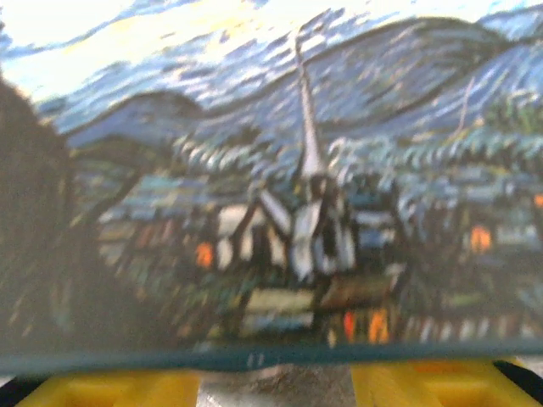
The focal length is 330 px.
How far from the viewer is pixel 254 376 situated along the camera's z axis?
0.111 meters

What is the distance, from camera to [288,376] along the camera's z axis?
110 millimetres
